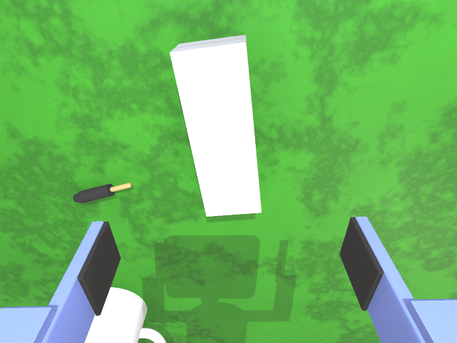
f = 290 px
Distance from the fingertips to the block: 3.2 in.
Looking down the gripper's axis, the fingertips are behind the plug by 3.9 in.
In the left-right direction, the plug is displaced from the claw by 4.1 in left.
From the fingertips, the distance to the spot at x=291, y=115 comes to 4.5 in.
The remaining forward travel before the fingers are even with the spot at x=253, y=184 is 3.0 in.
